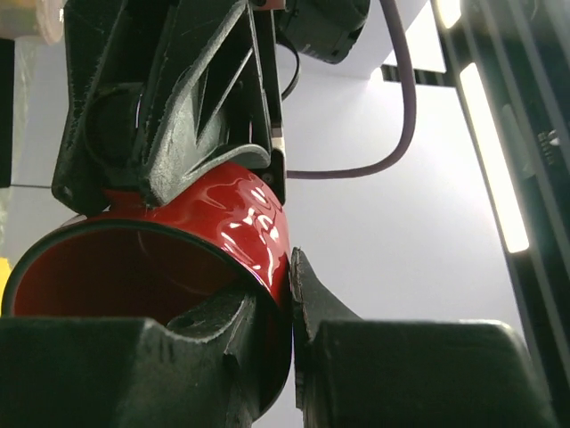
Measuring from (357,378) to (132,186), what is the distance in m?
0.081

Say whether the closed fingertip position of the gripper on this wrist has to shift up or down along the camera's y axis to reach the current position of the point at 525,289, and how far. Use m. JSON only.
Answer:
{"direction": "down", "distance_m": 0.344}

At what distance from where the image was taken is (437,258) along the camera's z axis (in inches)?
34.99

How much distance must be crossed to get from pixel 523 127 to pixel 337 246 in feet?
4.825

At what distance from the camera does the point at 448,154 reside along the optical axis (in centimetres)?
102.2

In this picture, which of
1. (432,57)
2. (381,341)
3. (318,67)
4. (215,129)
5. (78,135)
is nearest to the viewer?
(381,341)

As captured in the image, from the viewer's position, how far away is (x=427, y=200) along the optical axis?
0.941m

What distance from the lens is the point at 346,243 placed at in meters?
0.827

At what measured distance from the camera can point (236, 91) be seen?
158mm

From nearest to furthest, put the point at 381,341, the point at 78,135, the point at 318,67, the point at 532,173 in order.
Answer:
the point at 381,341
the point at 78,135
the point at 318,67
the point at 532,173

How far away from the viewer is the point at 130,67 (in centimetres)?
10.6

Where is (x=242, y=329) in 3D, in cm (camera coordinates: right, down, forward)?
(-1.1, 2.6, 7.9)

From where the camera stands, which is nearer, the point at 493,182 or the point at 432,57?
the point at 432,57

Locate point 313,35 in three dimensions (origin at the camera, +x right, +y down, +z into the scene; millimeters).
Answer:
(14, -112, 220)

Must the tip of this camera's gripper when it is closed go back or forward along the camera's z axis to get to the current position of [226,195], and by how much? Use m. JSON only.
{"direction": "back", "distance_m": 0.029}

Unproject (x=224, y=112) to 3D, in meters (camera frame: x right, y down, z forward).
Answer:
(-0.030, -0.045, 0.159)

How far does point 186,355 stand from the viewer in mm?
45

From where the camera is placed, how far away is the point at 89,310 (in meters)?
0.128

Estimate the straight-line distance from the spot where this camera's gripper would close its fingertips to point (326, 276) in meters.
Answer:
0.654

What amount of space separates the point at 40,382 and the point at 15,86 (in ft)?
2.842

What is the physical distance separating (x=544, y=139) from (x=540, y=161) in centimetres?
12.2

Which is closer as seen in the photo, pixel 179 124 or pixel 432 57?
pixel 179 124

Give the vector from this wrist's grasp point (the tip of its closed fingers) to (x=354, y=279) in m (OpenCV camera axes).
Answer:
(0.148, 0.135, 0.653)

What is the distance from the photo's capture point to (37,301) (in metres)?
0.108

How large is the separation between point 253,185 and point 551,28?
217.0 centimetres

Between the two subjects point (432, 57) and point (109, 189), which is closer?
point (109, 189)

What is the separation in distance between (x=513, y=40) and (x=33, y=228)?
87.87 inches
